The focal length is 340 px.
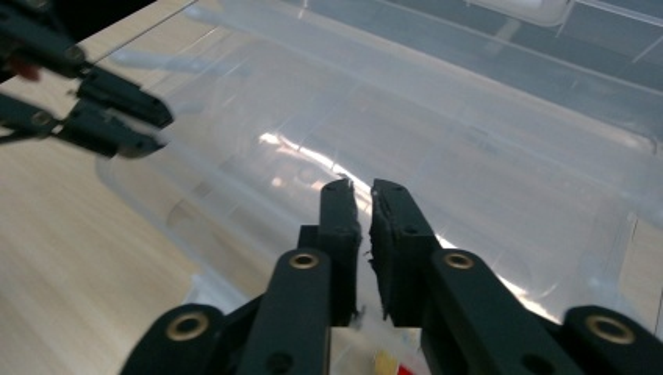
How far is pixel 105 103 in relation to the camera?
0.167 meters

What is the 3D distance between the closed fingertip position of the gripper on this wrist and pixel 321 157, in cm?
21.3

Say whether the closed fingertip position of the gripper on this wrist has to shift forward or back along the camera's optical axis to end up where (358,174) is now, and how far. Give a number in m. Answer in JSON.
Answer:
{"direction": "forward", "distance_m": 0.196}

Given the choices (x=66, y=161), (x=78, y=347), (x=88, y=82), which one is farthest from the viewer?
(x=66, y=161)

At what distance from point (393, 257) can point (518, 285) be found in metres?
0.215

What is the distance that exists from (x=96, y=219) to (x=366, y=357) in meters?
0.277

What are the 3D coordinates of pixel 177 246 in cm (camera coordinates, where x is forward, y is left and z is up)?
(30.6, 13.8, -5.3)

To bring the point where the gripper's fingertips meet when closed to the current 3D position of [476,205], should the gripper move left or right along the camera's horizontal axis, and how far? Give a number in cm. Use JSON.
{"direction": "right", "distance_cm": 11.2}

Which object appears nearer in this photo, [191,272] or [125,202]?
[191,272]

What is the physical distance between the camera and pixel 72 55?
0.158m

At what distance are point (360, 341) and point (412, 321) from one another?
0.643ft

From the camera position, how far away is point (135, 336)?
264 millimetres

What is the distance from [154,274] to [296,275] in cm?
27.2

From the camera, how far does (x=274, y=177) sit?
316 mm

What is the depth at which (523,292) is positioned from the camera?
0.245 metres

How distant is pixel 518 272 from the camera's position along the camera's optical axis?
252mm

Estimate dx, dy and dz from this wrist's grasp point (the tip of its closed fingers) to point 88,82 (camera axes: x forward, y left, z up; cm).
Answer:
(4.7, 12.4, 5.6)

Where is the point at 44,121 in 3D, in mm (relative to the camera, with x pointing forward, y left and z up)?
(143, 121, 28)

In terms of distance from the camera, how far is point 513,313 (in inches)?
2.30

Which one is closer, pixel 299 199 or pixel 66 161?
pixel 299 199

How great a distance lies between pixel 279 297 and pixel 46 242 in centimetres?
35.3

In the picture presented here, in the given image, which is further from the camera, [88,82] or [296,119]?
[296,119]

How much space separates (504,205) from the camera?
280 mm

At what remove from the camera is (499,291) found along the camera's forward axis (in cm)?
6.4

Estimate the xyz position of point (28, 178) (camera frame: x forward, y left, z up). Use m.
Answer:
(0.349, 0.313, 0.008)

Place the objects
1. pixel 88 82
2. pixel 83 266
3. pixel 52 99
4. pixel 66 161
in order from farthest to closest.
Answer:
pixel 52 99, pixel 66 161, pixel 83 266, pixel 88 82
